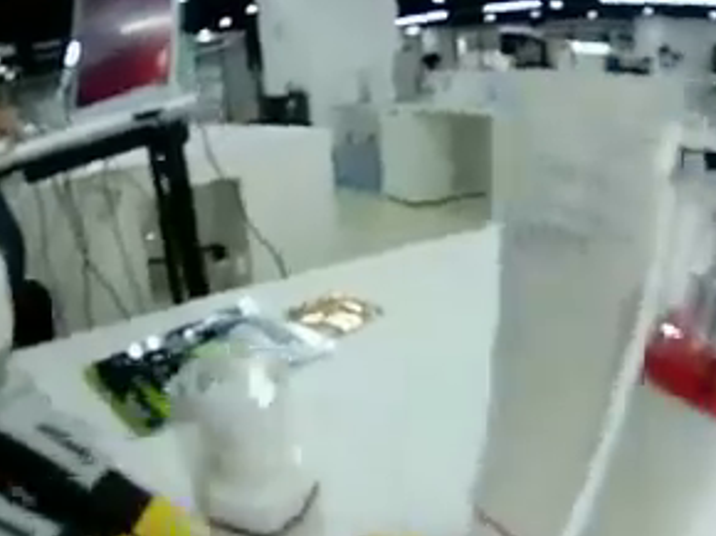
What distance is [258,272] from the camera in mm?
2077

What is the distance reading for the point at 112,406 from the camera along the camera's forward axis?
12.13 inches

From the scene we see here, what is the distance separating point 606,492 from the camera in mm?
127

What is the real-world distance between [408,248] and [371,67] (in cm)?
379.2

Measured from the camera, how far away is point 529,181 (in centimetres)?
14.2

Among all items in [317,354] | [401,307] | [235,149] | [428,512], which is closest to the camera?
[428,512]

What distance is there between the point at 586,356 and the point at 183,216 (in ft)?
2.131

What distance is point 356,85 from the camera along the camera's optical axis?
4049 millimetres

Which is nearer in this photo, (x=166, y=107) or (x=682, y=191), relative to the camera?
(x=682, y=191)

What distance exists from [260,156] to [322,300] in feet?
5.211

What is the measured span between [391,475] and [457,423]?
59 mm

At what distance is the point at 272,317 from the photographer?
17.10 inches

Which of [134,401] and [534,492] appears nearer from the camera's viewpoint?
[534,492]

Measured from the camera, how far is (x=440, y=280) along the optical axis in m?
0.496

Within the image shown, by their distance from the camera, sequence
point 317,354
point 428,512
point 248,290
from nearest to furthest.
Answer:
point 428,512, point 317,354, point 248,290

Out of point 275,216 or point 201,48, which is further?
point 201,48

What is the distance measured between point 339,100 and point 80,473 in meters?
4.130

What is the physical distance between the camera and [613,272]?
4.97 inches

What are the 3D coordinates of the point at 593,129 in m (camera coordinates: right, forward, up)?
(0.063, 0.123, 0.036)

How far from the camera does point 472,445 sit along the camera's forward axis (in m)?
0.270

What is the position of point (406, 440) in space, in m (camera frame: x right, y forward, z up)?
(0.029, 0.276, -0.095)

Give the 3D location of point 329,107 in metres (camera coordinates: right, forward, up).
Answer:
(-0.191, 4.022, 1.290)

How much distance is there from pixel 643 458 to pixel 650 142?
0.255 feet
